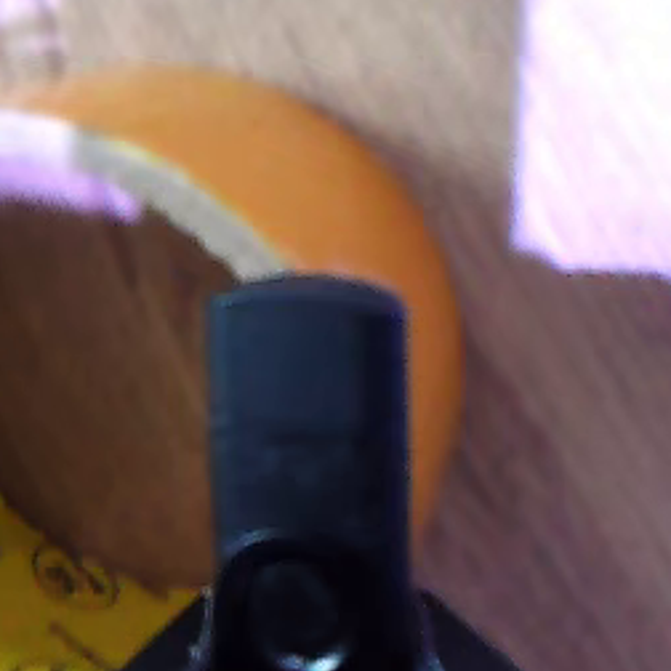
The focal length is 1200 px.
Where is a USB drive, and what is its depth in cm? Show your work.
Location: (307, 608)
Edges: (215, 611), (412, 608)
Span in pixels = sqrt((412 - 215)**2 + (611 - 608)**2) = 197 px
Actual span ~ 1.9 cm
Distance from the camera = focal length * actual span / span in pixels = 1200 * 1.9 / 197 = 11.6 cm
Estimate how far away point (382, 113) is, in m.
0.15
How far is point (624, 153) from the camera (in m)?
0.15
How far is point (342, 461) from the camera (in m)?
0.11
